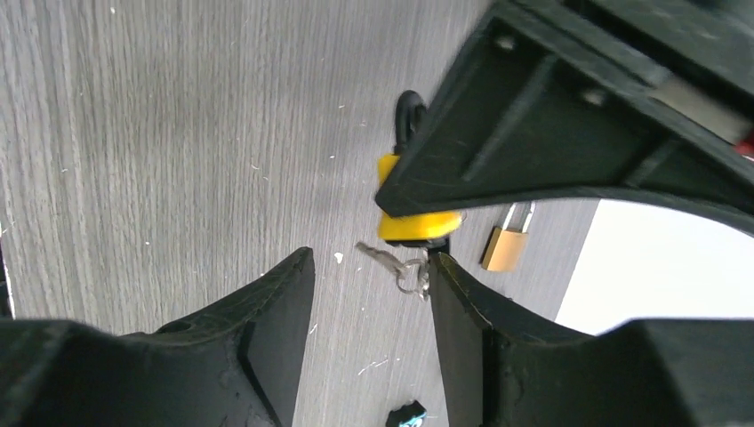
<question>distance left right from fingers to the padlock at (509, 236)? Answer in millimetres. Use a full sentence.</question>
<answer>The arm's lateral step to align the jaws with the padlock at (509, 236) is 152mm to the right.</answer>
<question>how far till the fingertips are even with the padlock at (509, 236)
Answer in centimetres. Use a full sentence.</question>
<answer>Depth-wise, along the approach, the padlock at (509, 236) lies in front of the fingers by 18.1cm.</answer>
